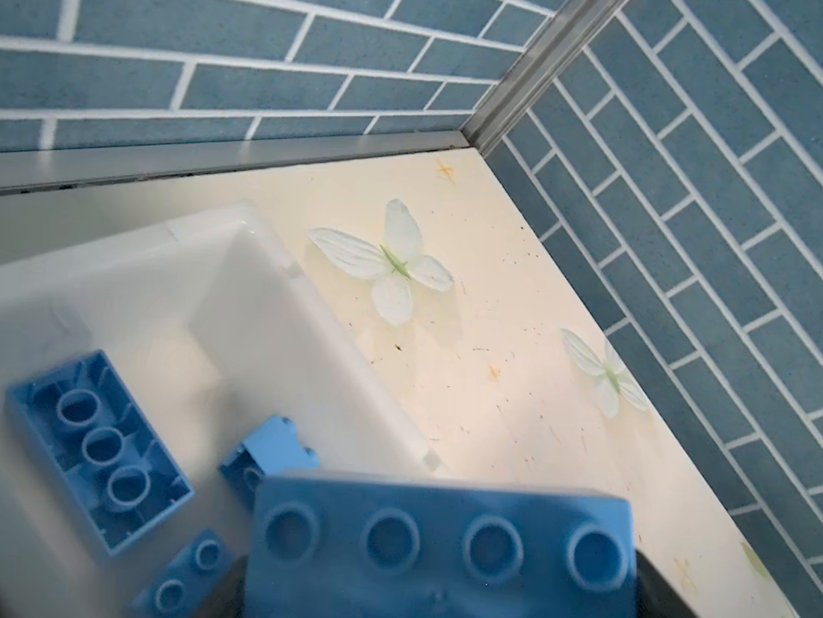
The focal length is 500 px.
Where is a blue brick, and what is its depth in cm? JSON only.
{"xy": [438, 586], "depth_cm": 7.5}
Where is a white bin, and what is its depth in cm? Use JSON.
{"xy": [270, 251], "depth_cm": 20.1}
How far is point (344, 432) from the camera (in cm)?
20.7
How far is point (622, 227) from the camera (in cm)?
53.6
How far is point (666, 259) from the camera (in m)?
0.517
